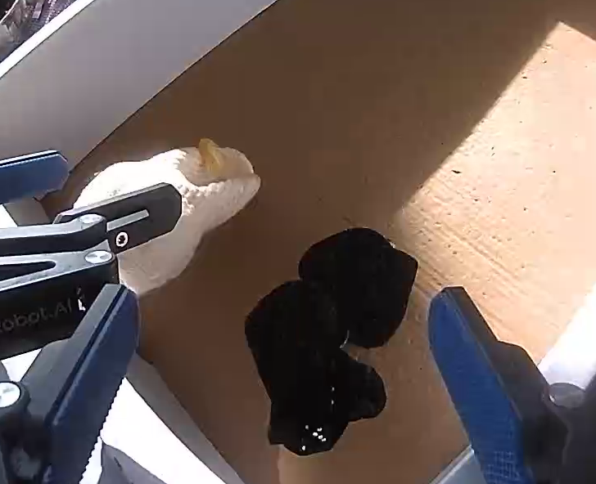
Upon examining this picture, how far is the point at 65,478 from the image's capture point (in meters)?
0.073

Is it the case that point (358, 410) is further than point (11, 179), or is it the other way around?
point (358, 410)

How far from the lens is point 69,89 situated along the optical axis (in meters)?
0.287

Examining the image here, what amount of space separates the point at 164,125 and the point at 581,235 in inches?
10.59

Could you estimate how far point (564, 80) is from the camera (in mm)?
277

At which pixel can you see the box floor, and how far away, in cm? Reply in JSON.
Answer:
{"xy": [476, 109], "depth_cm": 28.2}

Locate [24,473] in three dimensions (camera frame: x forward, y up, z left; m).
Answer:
(0.065, -0.039, 0.042)

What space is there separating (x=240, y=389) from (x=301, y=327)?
0.044m

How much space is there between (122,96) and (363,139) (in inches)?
6.58

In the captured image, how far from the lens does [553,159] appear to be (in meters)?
0.258

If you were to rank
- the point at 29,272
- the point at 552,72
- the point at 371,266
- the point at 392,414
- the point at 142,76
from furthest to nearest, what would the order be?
the point at 142,76, the point at 552,72, the point at 371,266, the point at 392,414, the point at 29,272

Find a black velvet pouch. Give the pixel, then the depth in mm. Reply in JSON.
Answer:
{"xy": [329, 324], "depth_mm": 246}

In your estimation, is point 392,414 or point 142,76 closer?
point 392,414

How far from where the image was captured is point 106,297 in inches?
4.34

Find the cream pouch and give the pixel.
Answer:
(188, 206)

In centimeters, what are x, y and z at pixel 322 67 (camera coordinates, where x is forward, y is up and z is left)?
(32.1, 11.5, -1.7)

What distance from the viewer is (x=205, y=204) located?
9.35 inches

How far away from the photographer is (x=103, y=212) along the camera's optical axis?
151 millimetres

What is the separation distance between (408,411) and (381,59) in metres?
0.219

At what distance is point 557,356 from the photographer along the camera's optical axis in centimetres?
12.7
